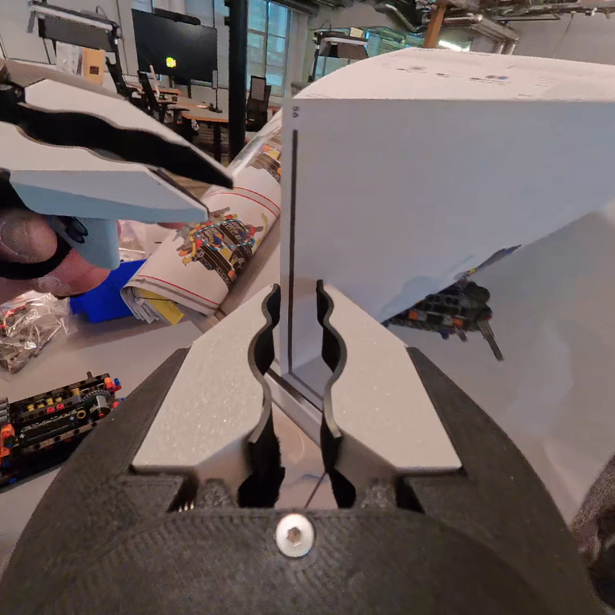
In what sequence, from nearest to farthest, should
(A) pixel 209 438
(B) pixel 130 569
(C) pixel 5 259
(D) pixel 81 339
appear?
(B) pixel 130 569 < (A) pixel 209 438 < (C) pixel 5 259 < (D) pixel 81 339

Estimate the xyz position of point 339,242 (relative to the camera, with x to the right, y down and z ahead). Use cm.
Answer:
(1.4, -2.7, 13.7)

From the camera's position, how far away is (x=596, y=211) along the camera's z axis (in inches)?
7.03

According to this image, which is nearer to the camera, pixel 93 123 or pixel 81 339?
pixel 93 123

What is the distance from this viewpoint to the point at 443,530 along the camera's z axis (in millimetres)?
50

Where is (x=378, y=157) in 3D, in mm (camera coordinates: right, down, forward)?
(26, -54, 118)

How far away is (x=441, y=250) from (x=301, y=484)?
28.3 centimetres

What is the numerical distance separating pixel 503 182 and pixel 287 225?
9.4 centimetres

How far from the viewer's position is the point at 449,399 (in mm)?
78

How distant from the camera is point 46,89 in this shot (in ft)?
0.47

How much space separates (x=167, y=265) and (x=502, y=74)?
34.1 centimetres

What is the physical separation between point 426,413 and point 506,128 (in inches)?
4.37

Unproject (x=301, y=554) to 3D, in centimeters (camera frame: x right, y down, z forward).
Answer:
(-0.1, 3.8, 4.8)

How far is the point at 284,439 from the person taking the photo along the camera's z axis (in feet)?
1.18

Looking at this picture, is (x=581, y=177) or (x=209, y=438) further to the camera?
(x=581, y=177)

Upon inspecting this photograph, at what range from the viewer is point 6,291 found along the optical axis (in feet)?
0.56

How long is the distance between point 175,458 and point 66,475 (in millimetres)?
20

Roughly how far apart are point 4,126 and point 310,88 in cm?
29.5

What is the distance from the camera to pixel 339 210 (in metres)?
0.13

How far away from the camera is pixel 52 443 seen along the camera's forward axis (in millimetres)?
302

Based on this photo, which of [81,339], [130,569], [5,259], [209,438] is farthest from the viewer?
[81,339]

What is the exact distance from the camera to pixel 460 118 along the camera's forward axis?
11.5cm
